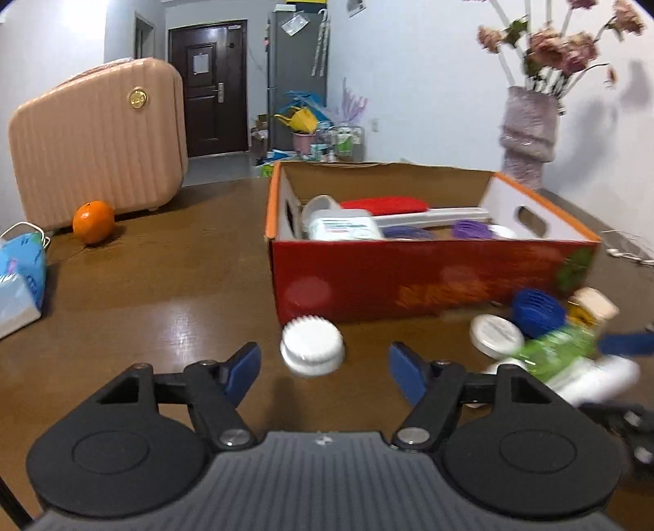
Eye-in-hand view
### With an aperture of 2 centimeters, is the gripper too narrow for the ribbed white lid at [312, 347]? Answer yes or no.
yes

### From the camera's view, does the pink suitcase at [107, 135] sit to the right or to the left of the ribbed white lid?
left

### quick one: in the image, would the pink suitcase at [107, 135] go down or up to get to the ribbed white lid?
down

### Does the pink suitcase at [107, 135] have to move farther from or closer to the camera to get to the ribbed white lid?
closer

